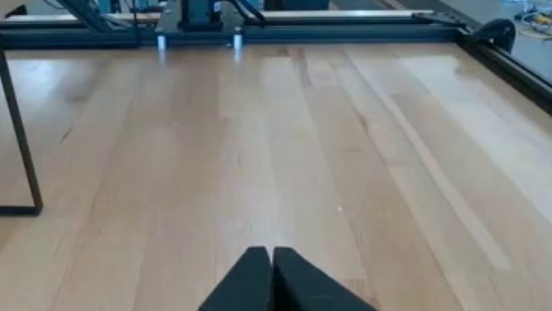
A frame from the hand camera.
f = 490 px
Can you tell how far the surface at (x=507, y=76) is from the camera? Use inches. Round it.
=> 24 in.
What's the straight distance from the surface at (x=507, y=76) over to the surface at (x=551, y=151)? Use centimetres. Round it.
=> 18 cm.
